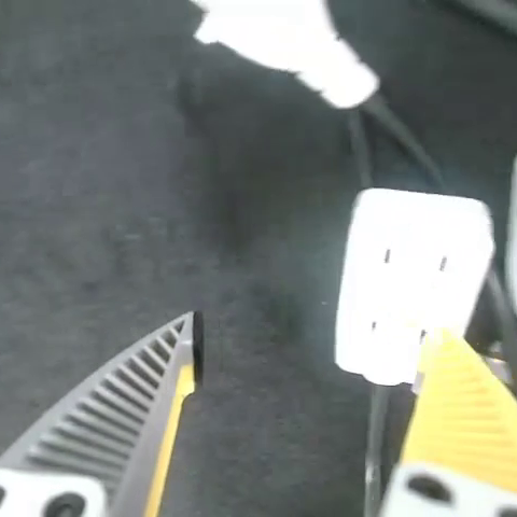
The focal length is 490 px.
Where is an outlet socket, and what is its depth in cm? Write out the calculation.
Position in the image: (407, 280)
Endpoints: (342, 279), (476, 299)
Size in pixels = √((476 - 342)² + (299 - 279)²) = 135 px
Physical size ≈ 3.2 cm
Distance = focal length · physical size / size in pixels = 490 · 3.2 / 135 = 11.6 cm
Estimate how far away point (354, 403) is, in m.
0.161
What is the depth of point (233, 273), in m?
0.142
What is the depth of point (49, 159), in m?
0.128
